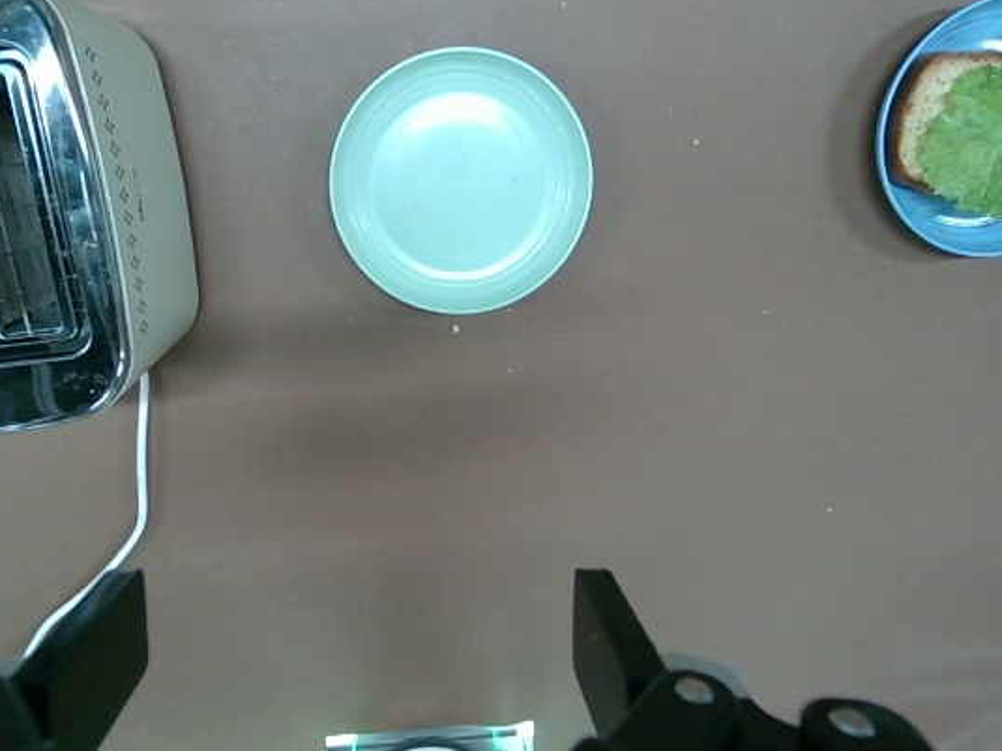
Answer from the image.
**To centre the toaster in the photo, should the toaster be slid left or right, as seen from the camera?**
right

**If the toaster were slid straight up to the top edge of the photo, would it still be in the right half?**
no

